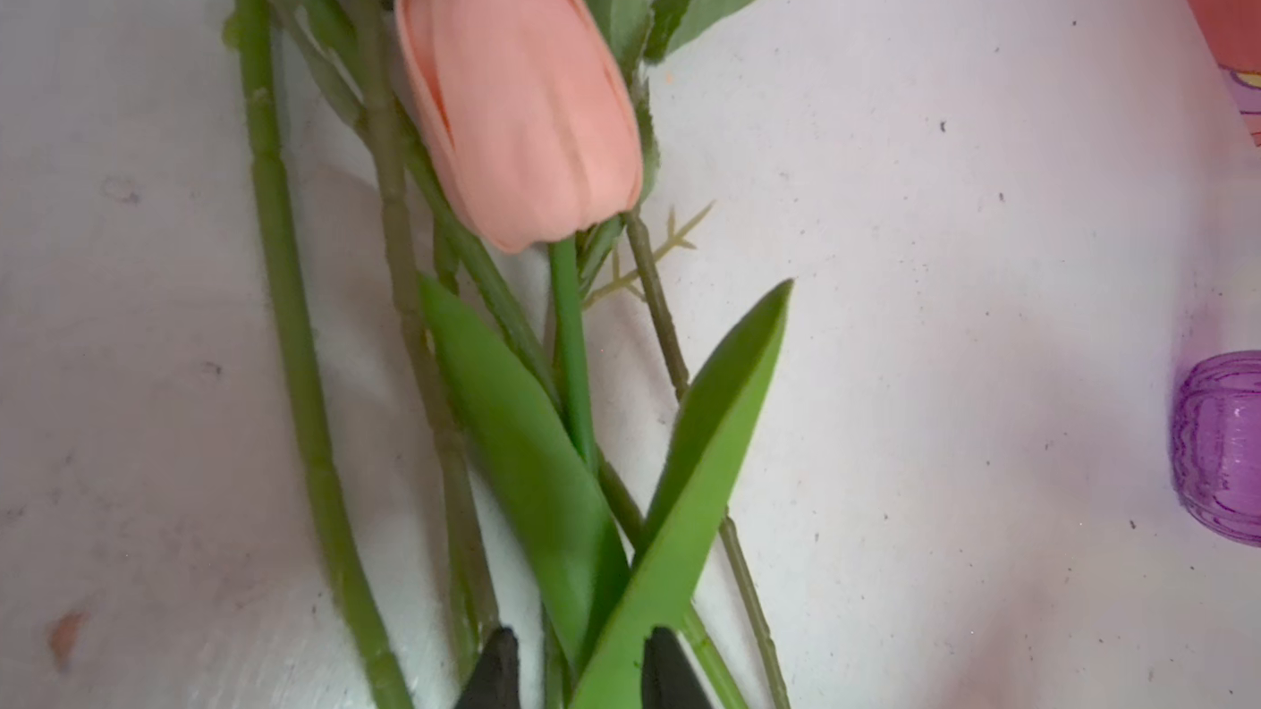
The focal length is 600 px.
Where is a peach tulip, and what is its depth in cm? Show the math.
Location: (515, 79)
Edge pixels: (414, 115), (603, 38)
Size in pixels = √((603 - 414)² + (115 - 38)²) = 204 px
Real size ≈ 3.0 cm
Depth = focal length × real size / size in pixels = 600 × 3.0 / 204 = 8.8 cm
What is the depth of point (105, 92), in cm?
9.2
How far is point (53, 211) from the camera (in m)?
0.089
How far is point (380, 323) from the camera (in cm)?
11.4
